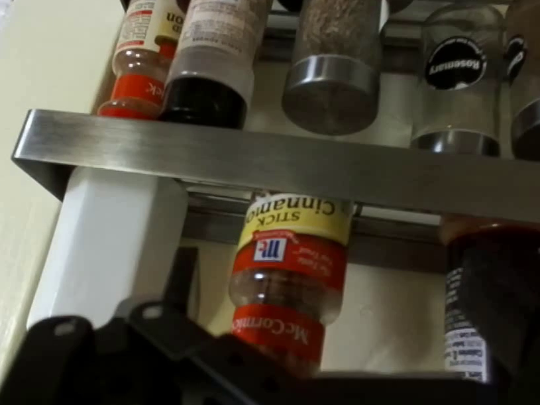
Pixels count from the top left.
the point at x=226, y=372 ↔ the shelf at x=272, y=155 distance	0.12 metres
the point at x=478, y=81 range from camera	0.25 metres
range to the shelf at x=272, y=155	0.20 metres
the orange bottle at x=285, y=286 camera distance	0.18 metres
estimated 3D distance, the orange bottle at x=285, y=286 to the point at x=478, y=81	0.15 metres
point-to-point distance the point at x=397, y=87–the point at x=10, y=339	0.26 metres
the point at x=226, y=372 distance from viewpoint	0.09 metres
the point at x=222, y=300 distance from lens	0.26 metres
